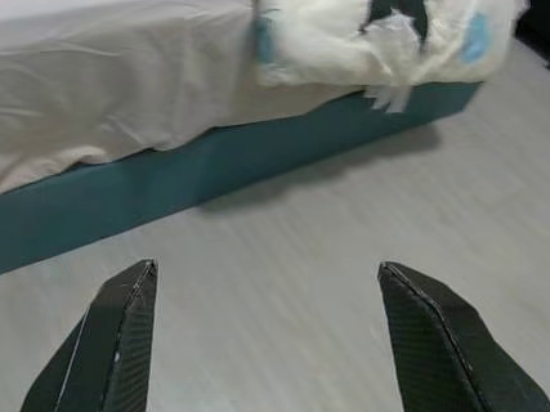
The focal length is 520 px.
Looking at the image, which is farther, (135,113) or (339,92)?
(339,92)

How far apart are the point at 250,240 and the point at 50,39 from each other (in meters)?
0.57

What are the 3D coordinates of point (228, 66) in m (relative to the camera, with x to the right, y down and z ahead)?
(-0.073, -0.220, 0.819)

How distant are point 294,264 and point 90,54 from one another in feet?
1.88

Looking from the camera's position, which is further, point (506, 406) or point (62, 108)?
point (62, 108)

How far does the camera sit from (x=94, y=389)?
0.234ft

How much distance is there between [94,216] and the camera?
91.9cm

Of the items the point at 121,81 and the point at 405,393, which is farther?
the point at 121,81

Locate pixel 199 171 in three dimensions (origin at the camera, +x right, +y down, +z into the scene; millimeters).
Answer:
(-147, -65, 1002)

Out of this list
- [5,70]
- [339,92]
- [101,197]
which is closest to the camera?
[5,70]

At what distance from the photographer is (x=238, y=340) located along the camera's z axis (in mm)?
925

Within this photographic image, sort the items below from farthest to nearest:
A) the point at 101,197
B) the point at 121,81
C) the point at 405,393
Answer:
the point at 101,197
the point at 121,81
the point at 405,393

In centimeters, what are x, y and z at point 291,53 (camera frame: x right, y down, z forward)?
(2.5, -22.9, 79.0)

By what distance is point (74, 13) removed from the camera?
640mm

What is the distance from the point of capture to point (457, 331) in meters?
0.09

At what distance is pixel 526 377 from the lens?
7.9cm

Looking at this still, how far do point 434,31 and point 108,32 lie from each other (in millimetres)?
616

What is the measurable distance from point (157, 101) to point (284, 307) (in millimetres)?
453

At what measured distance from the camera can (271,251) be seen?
1.06 meters

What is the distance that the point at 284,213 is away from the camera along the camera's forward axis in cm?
112.9

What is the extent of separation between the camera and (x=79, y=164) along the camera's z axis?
0.82m

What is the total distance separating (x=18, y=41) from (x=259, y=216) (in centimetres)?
61.5

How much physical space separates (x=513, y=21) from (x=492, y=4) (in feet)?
0.31
